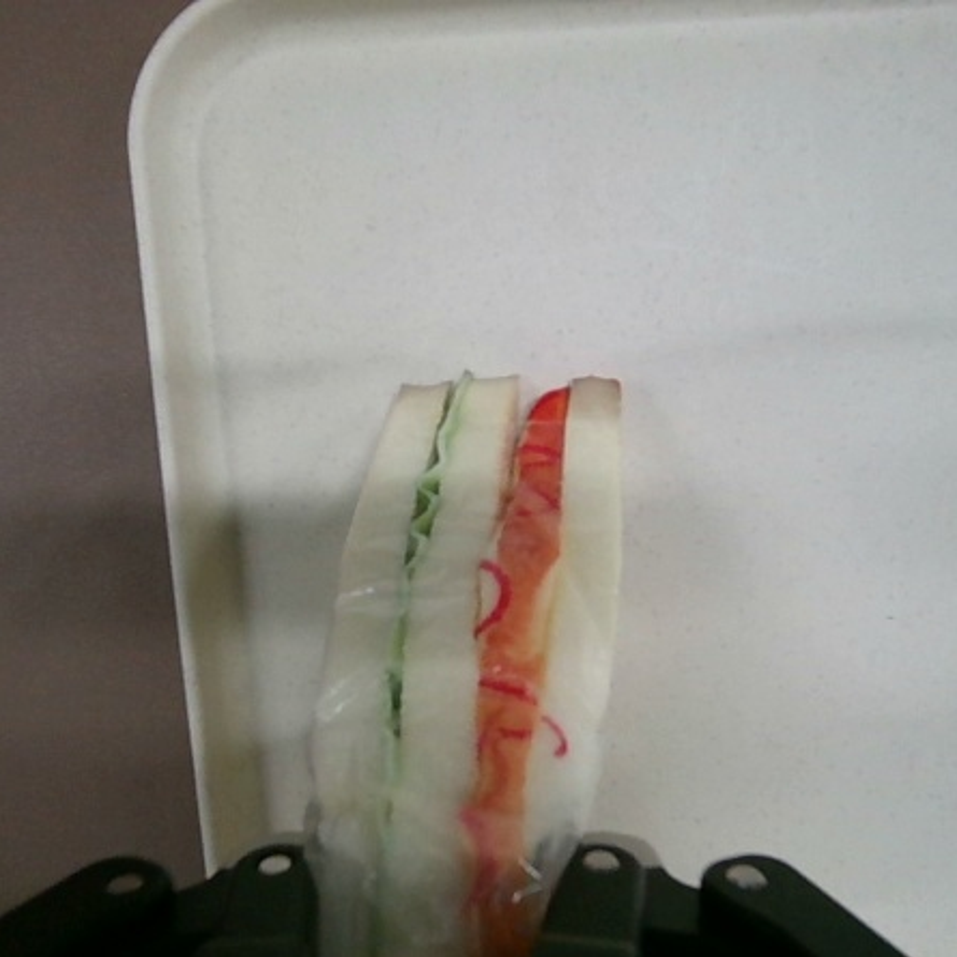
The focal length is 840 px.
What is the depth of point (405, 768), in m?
0.12
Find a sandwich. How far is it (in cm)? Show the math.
Position in the image: (472, 646)
Edge pixels: (324, 686), (601, 721)
Span in pixels = √((601 - 324)² + (721 - 686)²) = 279 px
Real span ≈ 4.5 cm
Distance = focal length × real span / span in pixels = 840 × 4.5 / 279 = 13.5 cm
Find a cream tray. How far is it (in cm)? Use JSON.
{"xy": [859, 323], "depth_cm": 18.8}
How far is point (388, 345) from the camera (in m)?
0.19
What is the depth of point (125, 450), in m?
0.20
